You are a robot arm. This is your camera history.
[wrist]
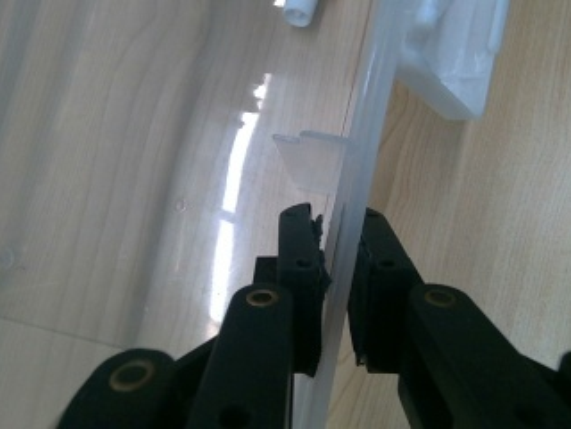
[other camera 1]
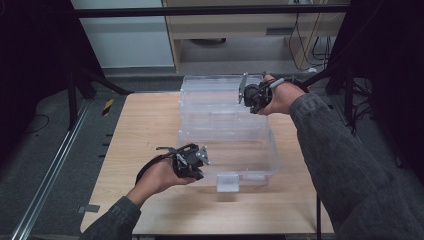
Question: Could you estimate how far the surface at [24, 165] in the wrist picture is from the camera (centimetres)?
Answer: Approximately 19.1cm.

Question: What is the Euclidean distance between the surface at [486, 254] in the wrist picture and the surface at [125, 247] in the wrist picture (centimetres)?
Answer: Approximately 17.0cm.

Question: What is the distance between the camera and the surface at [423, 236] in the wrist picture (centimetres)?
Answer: Approximately 18.1cm.

